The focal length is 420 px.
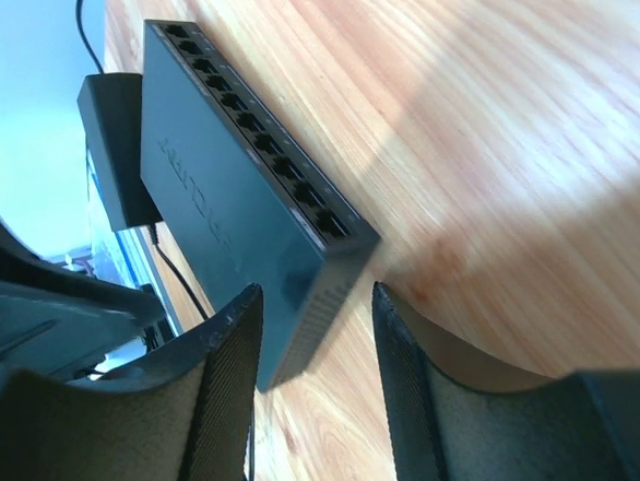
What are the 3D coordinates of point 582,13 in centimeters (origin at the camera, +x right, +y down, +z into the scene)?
(5.1, -4.4, 8.1)

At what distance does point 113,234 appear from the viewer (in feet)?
1.592

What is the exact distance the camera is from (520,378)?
0.070 meters

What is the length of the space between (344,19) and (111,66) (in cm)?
29.2

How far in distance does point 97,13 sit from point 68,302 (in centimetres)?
30.6

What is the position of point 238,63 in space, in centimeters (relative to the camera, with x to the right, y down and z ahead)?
(-3.7, -7.9, 18.9)

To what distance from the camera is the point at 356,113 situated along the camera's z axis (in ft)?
0.450

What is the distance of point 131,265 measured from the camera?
0.458 metres

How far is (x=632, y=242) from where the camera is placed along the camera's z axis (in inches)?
3.30

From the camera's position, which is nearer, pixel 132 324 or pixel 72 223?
pixel 132 324

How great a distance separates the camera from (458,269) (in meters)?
0.120

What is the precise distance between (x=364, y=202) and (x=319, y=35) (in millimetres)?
59

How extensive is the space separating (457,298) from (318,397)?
109mm

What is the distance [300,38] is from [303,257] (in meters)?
0.079

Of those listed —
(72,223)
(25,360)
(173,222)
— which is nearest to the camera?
(25,360)

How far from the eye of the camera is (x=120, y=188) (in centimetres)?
28.1

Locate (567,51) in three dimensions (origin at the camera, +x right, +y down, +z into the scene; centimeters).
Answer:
(5.1, -3.9, 8.5)

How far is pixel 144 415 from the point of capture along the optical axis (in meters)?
0.052

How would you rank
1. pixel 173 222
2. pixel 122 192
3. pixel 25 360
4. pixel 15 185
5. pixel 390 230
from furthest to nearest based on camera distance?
pixel 15 185, pixel 122 192, pixel 173 222, pixel 25 360, pixel 390 230

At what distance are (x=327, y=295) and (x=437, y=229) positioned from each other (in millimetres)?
48

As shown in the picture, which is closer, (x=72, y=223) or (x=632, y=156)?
(x=632, y=156)

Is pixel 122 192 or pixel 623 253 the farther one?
pixel 122 192

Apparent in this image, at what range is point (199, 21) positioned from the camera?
20.8cm
